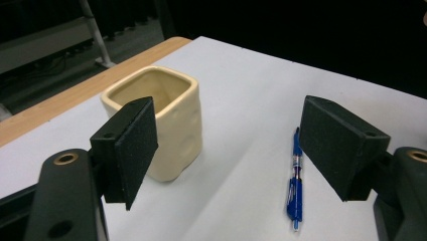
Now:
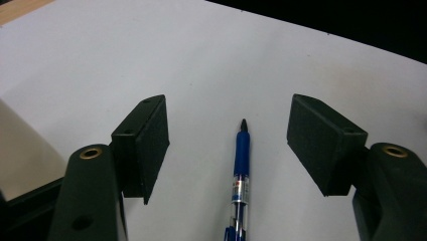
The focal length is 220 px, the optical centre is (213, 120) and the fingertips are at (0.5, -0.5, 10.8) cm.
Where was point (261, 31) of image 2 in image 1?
[307, 76]
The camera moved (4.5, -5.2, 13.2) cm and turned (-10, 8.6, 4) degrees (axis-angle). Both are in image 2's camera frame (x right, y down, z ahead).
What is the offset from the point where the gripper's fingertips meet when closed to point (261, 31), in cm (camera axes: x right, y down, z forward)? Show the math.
Match in image 1: (307, 76)
Lens distortion: small
With the camera's turn undone = (307, 76) rotated by (10, -8.6, -4) degrees = (269, 32)
Disparity in x = 269 - 261 = 8 px, too small to triangulate
Estimated depth ≈ 28.4 cm
Right of the camera ≈ 6.2 cm
Down from the camera ≈ -11.7 cm
From the fingertips = (right, down, depth) - fingertips = (6.2, -11.7, 28.4) - (0.5, -0.5, 10.8) = (5.7, -11.2, 17.6) cm
Is that point where the fingertips would close? no
